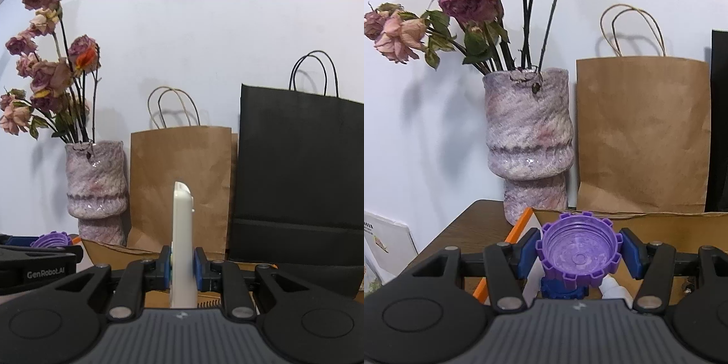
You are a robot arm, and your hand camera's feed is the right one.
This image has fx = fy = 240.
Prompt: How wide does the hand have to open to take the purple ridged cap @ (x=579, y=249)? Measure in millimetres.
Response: 48 millimeters

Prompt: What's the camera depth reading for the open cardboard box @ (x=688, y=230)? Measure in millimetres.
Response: 283 millimeters

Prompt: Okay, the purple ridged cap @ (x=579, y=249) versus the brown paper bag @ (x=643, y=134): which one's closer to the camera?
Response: the purple ridged cap

